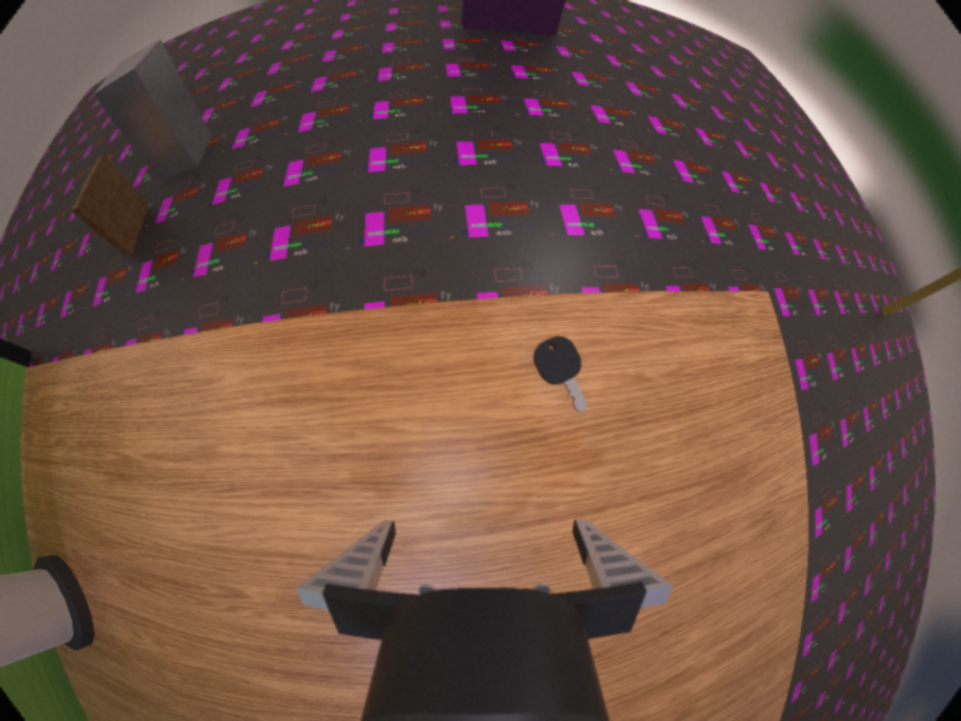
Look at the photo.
| fingertip aim correction toward the key at (561,366) | right by 4 cm, up by 6 cm |
| depth to the key at (561,366) | 20 cm |
| pre-approach TCP alignment for pixel (310,540) | left by 10 cm, down by 3 cm |
| lateral correction for pixel (397,485) | left by 5 cm |
